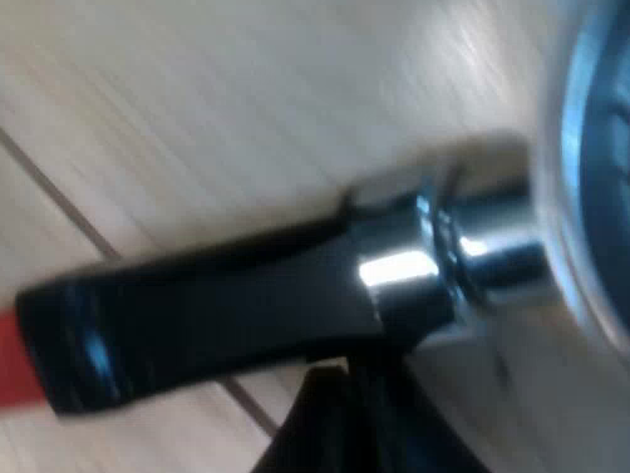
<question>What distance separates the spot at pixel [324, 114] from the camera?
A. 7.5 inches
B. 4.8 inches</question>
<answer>B</answer>
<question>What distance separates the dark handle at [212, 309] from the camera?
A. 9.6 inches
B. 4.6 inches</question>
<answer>B</answer>
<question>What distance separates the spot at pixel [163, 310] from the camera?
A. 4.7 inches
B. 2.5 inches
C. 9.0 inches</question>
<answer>A</answer>
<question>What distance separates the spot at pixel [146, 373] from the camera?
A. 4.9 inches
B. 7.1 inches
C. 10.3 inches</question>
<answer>A</answer>
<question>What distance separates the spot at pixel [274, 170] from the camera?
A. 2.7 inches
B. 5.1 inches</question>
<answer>B</answer>
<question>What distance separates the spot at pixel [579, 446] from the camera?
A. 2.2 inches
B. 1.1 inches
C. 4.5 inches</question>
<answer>C</answer>
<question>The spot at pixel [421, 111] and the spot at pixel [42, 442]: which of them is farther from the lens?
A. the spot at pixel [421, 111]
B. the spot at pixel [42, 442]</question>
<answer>B</answer>
